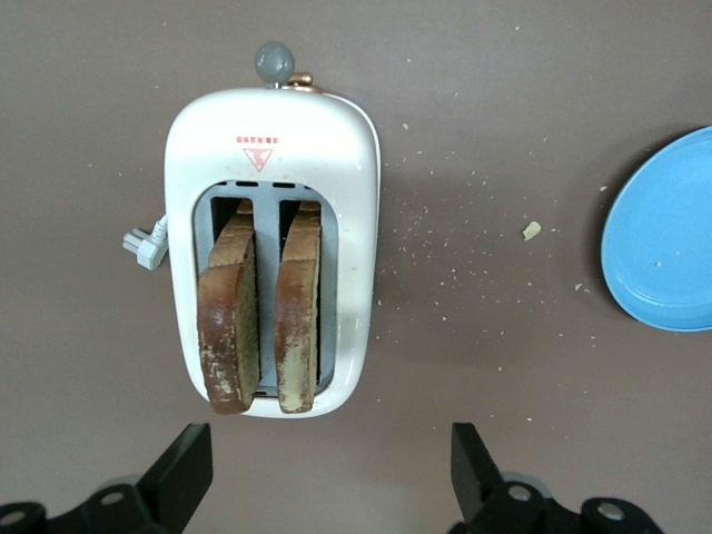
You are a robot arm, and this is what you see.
To make the centring error on the blue plate near (656, 249) worse, should the camera be rotated left or right?
left

Suppose a robot must pull the blue plate near (656, 249), not push it, so it lines up with the image centre. Which side of the blue plate near (656, 249) should the gripper hold, right or left?
left

